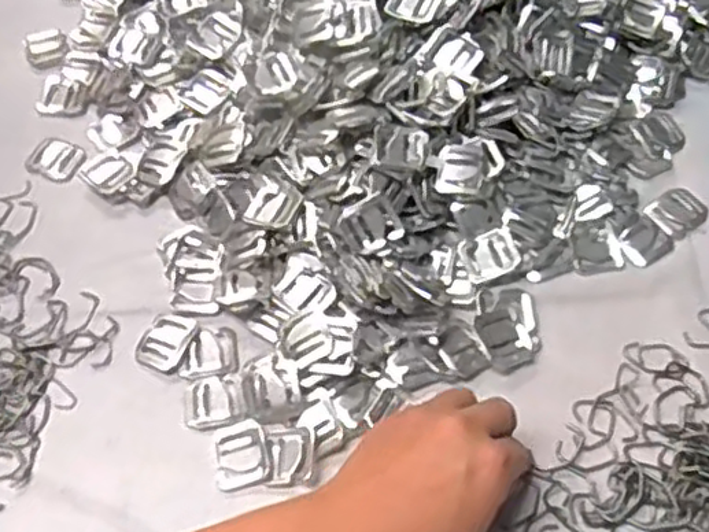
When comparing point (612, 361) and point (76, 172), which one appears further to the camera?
point (76, 172)

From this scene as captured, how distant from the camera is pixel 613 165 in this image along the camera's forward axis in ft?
1.784

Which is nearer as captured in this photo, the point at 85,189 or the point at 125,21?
the point at 85,189

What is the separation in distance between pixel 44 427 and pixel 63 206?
15.8cm

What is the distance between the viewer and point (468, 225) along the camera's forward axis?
0.517m

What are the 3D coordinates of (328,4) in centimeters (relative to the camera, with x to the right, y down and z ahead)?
(-1.8, -18.0, 56.3)

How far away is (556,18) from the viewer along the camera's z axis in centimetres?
57.3

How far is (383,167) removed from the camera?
0.502 meters

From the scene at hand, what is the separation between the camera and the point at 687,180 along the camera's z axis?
1.770 feet

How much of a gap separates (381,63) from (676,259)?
22.8 centimetres

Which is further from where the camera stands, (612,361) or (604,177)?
(604,177)

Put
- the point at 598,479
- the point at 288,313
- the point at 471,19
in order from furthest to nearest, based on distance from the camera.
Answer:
the point at 471,19 > the point at 288,313 > the point at 598,479

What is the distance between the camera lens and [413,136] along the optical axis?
0.510 meters

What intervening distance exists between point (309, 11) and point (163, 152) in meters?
0.139

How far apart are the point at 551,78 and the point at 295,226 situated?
208mm

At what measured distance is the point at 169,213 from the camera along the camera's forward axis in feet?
1.809

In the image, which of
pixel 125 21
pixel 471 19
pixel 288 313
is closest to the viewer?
pixel 288 313

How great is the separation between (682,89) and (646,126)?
0.152 ft

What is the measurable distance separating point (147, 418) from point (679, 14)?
471 millimetres

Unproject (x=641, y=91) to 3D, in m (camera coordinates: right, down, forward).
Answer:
(0.204, -0.124, 0.570)

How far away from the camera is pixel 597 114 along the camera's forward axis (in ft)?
1.814

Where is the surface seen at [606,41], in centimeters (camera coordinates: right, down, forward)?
(18.1, -16.0, 57.5)

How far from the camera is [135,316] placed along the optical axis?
0.507 meters
